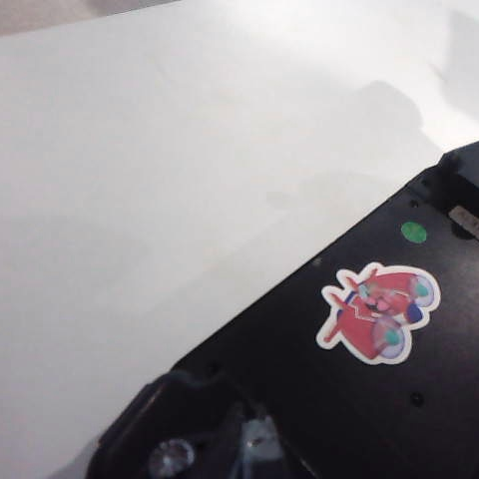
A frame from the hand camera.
State the lateral offset of the reddish sticker with respect to the gripper tips. (Unit: centimeters)
3.9 centimetres to the right
Is the gripper going to be short of the reddish sticker even after moving 3.3 centimetres in the direction it points?
Yes
